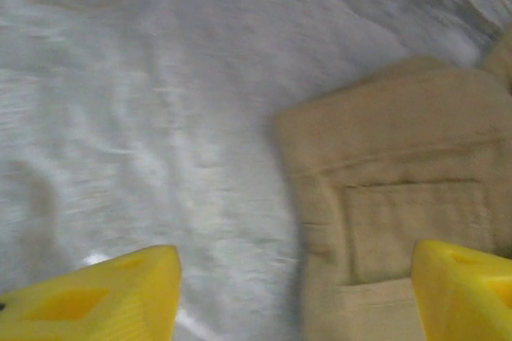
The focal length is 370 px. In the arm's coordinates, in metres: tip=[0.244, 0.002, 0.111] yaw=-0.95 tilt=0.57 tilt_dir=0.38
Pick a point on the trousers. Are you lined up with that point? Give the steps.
Trousers: at (425, 181)
Spot straight below the gripper: (264, 212)
Offset right in the image ≈ 0.071 m
Offset up in the image ≈ 0.017 m
Image right, in the arm's axes = (cos(yaw), sin(yaw)) = (cos(-0.95), sin(-0.95)) = (0.582, -0.813)
Image up, in the arm's axes = (-sin(yaw), cos(yaw)) = (0.813, 0.582)
Move = offset right × image right + offset up × image up = 0.071 × (0.582, -0.813) + 0.017 × (0.813, 0.582) = (0.055, -0.048) m
New position = tip + move = (0.244, 0.002) + (0.055, -0.048) = (0.299, -0.046) m
Length of the move = √(0.055² + (-0.048)²) = 0.073 m
Lined up (within 0.02 m)? 0.073 ≥ 0.02, so no
